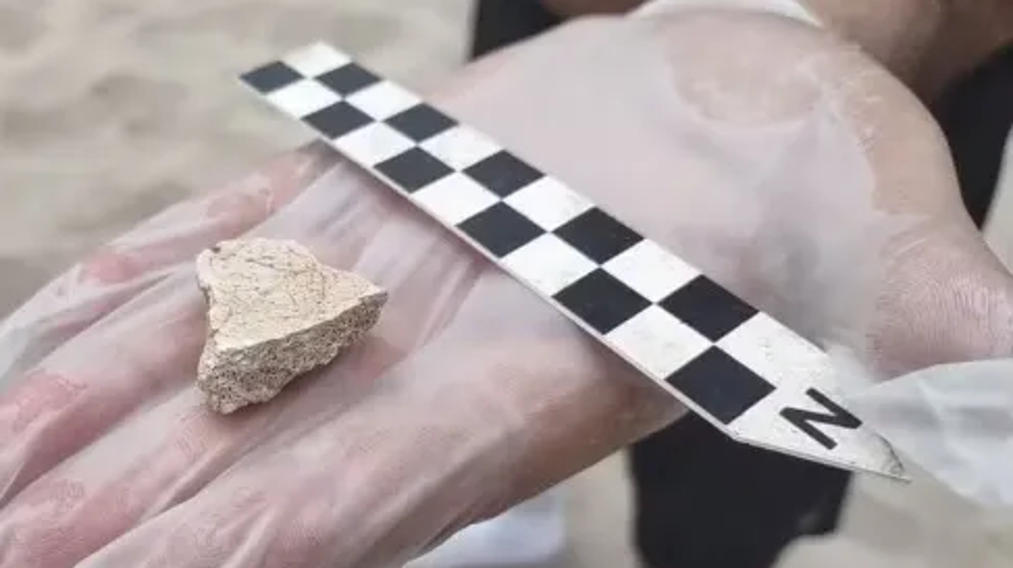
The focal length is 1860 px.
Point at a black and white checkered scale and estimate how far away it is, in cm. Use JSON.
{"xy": [585, 263], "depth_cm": 30.6}
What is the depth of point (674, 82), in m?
0.33
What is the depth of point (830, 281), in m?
0.29
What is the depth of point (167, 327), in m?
0.30
